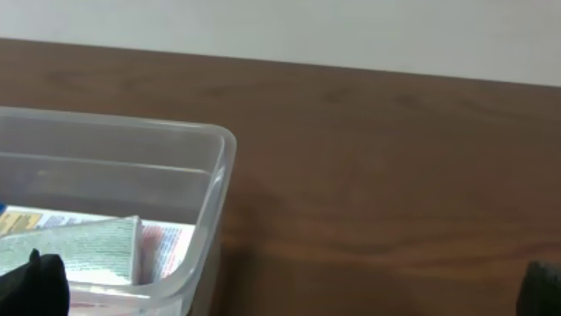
Who is nearer to the camera, the spot at pixel 422,178 or the spot at pixel 134,35?
Answer:
the spot at pixel 422,178
What's the distance from my viewpoint to the spot at pixel 181,265?
Answer:
about 0.213 metres
Tell me the distance from the viewpoint to the spot at pixel 40,61.
Answer:
about 0.575 metres
Order the spot at pixel 172,175 and the spot at pixel 537,40 by distance to the camera: which is closest?
Answer:
the spot at pixel 172,175
how about the spot at pixel 9,85, is it farther than 0.92 metres from the camera
Answer:
no
Based on this photo, what's the distance between the spot at pixel 9,85 and the spot at pixel 172,175?
Answer:
about 0.346 metres
What's the 3D distance the spot at pixel 422,178 to the spot at pixel 181,265?
Answer:
about 0.266 metres
